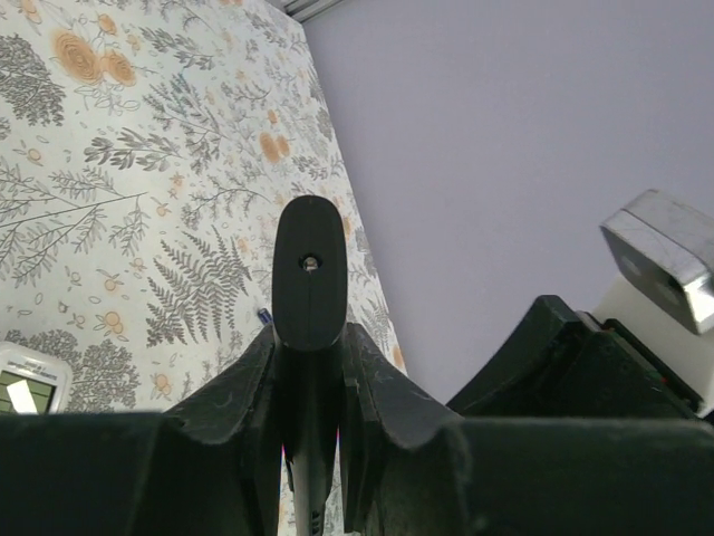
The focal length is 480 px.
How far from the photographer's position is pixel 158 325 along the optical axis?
35.6cm

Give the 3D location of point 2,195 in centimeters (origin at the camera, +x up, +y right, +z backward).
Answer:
(4.3, -21.1, -27.0)

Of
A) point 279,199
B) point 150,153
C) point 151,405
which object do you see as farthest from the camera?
point 279,199

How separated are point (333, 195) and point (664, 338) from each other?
58.2 cm

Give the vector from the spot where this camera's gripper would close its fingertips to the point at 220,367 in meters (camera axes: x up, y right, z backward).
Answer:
(-0.066, -0.106, -0.259)

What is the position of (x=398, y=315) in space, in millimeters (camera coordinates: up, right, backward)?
(-84, 72, -853)

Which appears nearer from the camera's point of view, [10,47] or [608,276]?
[10,47]

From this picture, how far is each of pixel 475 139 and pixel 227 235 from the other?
1.535 ft

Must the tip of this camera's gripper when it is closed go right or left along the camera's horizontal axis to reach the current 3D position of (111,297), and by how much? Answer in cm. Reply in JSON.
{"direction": "left", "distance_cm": 15.9}

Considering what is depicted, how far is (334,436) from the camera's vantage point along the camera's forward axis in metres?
0.110

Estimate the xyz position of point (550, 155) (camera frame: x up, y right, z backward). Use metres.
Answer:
(0.167, 0.288, -0.737)

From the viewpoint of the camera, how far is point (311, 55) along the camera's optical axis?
83.8cm

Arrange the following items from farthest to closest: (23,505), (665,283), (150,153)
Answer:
(150,153) → (665,283) → (23,505)

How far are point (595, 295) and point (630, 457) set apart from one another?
2.587 feet

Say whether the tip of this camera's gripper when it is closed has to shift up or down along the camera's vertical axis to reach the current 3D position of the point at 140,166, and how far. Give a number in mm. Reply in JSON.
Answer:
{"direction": "up", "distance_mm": 102}

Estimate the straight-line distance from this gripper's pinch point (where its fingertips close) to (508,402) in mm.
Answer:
114

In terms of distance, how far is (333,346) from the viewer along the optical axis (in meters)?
0.090

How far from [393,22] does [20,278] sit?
702mm

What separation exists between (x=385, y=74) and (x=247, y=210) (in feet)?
1.390

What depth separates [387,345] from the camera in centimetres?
78.5

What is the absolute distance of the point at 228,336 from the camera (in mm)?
426

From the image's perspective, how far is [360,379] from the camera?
3.81 inches

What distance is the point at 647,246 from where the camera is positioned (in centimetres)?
16.6

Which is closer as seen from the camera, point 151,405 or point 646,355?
point 646,355

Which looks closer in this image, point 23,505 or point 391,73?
point 23,505

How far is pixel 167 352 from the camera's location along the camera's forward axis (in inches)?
14.05

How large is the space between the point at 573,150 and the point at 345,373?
72.8 centimetres
